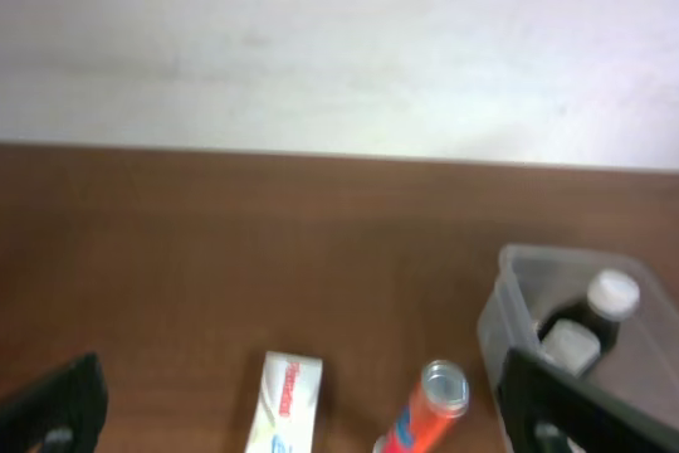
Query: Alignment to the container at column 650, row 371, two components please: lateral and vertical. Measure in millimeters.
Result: right by 298 millimeters, down by 195 millimeters
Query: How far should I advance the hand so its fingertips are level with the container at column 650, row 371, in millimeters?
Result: 190 millimeters
